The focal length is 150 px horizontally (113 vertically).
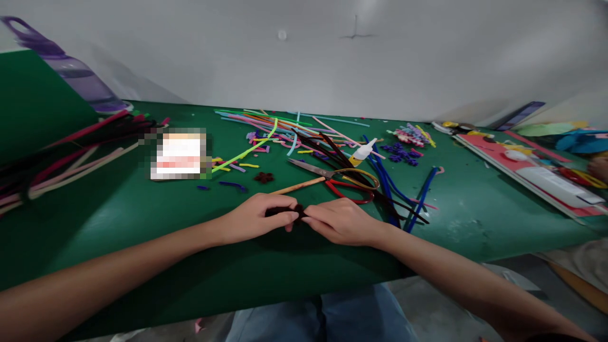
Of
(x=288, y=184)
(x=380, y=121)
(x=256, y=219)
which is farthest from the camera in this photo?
(x=380, y=121)

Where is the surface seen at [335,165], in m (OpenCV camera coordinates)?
(0.076, -0.019, 0.343)

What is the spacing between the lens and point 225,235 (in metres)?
0.162

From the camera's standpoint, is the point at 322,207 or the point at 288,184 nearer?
the point at 322,207

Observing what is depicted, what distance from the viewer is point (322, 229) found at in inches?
7.24

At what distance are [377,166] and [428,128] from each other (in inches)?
17.87

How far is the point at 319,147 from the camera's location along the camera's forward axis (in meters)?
0.379

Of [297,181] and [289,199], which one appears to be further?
[297,181]

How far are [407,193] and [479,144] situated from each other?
1.698ft

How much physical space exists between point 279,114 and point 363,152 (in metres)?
0.328

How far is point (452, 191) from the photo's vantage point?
358 mm

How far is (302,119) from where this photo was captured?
1.601ft

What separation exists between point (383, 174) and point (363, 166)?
5.4 cm

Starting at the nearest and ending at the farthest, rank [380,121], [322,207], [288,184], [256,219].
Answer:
[256,219] → [322,207] → [288,184] → [380,121]

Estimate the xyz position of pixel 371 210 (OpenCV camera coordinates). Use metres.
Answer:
(0.131, 0.098, 0.281)

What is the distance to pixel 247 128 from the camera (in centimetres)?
39.6

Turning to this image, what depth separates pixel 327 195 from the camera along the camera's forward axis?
0.287 m

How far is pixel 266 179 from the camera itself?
0.927 feet

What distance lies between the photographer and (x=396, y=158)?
1.326ft

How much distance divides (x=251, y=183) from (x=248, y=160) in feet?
0.261

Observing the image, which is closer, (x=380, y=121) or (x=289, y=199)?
(x=289, y=199)

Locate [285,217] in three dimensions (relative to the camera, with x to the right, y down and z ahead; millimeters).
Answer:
(-20, 71, 171)

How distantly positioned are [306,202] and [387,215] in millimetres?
154
